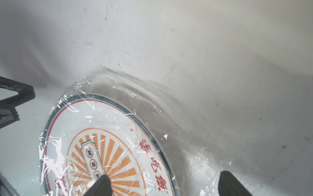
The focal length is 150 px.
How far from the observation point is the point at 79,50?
0.16 meters

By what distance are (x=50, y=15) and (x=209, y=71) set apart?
0.19 metres

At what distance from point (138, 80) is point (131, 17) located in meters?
0.05

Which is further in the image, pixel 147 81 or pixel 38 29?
pixel 38 29

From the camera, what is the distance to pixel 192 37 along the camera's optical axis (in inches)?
4.74

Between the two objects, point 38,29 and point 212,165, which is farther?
point 38,29

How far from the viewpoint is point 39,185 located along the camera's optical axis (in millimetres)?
220

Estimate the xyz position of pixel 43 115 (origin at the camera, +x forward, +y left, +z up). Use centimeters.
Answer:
(19.7, 15.5, -2.2)

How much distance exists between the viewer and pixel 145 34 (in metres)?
0.13

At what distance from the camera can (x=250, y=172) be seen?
119mm

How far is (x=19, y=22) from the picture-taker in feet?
0.63

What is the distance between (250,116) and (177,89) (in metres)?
0.06

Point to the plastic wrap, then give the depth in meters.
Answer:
(197, 157), 0.131 meters

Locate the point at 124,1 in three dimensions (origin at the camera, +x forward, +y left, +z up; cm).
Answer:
(13.5, 3.0, 8.4)

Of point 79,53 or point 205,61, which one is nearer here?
point 205,61

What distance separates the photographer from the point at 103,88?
0.15 metres

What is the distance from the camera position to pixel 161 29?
5.01 inches

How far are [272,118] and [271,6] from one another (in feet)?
0.23
